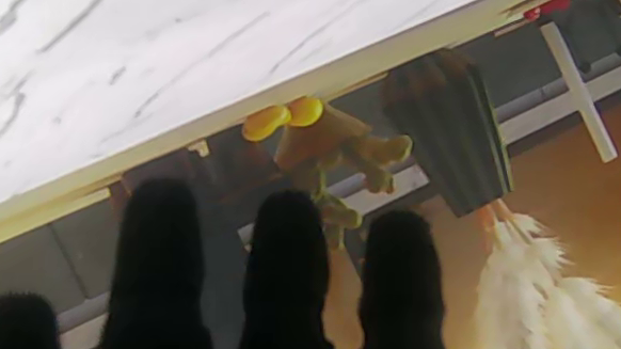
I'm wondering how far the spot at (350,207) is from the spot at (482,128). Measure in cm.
18.9 cm

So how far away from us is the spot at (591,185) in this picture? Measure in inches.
The spot at (591,185) sits about 28.8 in away.

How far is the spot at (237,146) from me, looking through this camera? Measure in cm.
64.3 cm from the camera.

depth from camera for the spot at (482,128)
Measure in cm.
Somewhere near 71.3 cm.

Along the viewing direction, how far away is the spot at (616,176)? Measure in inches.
I'd say 29.1 in.

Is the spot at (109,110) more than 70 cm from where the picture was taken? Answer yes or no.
No.

